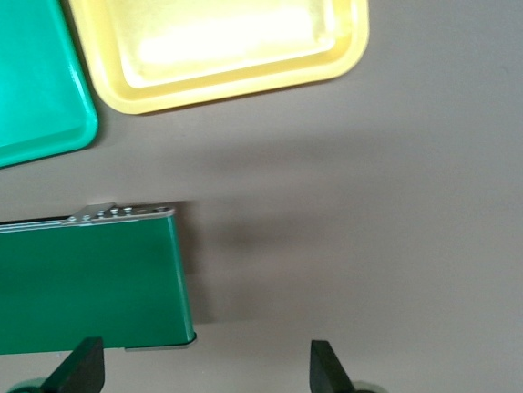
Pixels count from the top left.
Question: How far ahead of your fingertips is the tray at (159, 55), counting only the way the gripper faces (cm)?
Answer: 22.1 centimeters

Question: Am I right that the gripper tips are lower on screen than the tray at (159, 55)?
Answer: yes

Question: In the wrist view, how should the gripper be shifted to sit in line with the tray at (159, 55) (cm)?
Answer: 6.3 centimeters to the left; 20.5 centimeters up

